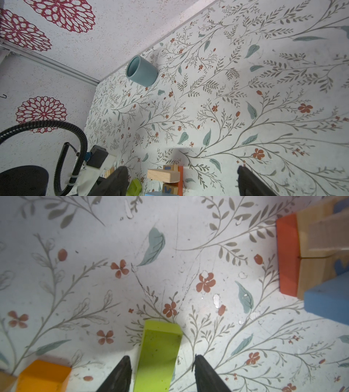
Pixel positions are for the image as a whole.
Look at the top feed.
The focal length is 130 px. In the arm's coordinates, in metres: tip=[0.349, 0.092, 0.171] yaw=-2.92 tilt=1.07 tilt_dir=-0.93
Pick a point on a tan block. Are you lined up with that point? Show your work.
Tan block: at (162, 175)
Where the gripper would land if it went straight down: (241, 170)
Error right in the image: about -0.118 m
Error up in the image: about -0.006 m
Image right, in the arm's axes = (cos(yaw), sin(yaw)) = (cos(-2.92), sin(-2.92)) = (-0.976, -0.220)
Image up, in the arm's axes = (-sin(yaw), cos(yaw)) = (0.220, -0.976)
Move = error right * image right + error up * image up = -0.118 * (-0.976, -0.220) + (-0.006) * (0.220, -0.976) = (0.114, 0.032) m
Goal = tip + move = (0.349, 0.092) + (0.114, 0.032) = (0.463, 0.124) m
Distance to move = sqrt(0.114^2 + 0.032^2) = 0.118 m
Lined up (within 0.02 m)? 0.118 >= 0.02, so no
